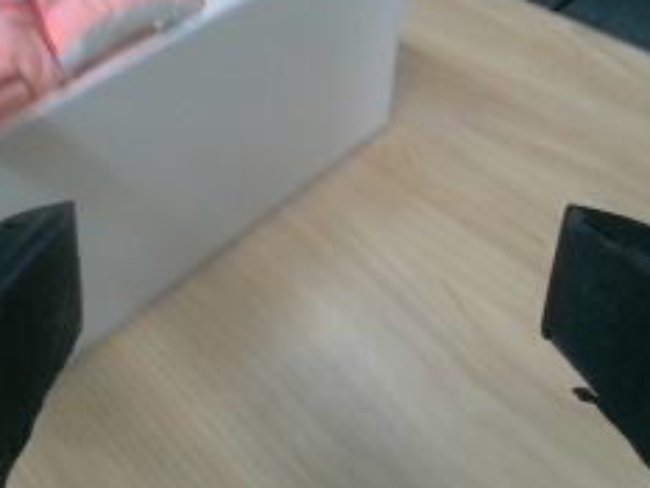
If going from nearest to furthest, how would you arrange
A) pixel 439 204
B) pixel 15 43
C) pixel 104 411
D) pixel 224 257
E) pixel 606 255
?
1. pixel 606 255
2. pixel 15 43
3. pixel 104 411
4. pixel 224 257
5. pixel 439 204

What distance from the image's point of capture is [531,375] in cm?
29.8

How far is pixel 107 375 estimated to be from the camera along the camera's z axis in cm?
29.0

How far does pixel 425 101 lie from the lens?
1.342 feet

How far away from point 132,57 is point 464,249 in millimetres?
205

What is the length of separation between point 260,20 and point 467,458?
0.206m

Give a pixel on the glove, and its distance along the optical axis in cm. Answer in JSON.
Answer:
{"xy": [51, 15], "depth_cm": 27.5}

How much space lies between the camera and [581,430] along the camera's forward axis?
0.283 meters

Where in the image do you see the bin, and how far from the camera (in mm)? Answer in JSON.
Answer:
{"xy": [221, 115], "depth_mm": 266}

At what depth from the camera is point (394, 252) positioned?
1.107 feet

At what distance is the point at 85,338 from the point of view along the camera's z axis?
289mm

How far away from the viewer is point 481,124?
39.8 centimetres

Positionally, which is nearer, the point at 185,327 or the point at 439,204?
the point at 185,327

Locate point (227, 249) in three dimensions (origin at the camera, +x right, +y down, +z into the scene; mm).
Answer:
(-55, 3, 335)

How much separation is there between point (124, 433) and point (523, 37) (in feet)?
1.242

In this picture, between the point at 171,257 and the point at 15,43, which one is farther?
the point at 171,257

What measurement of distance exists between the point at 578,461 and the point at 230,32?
232 mm

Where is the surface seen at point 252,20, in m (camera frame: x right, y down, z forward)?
(-0.030, -0.092, 0.244)

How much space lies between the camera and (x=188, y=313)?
0.311 metres
